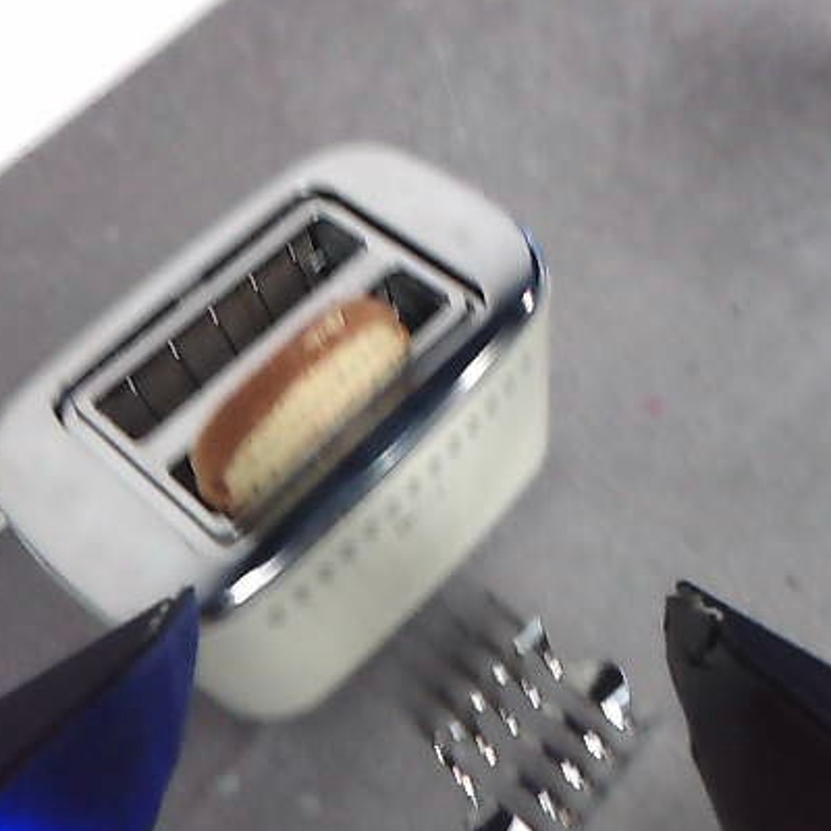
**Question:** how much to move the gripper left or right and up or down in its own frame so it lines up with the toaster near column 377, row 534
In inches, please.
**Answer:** Go 1.0 in left and 4.6 in down.

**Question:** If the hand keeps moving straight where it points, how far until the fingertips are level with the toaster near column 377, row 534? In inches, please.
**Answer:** Roughly 10.0 in ahead of the tips.

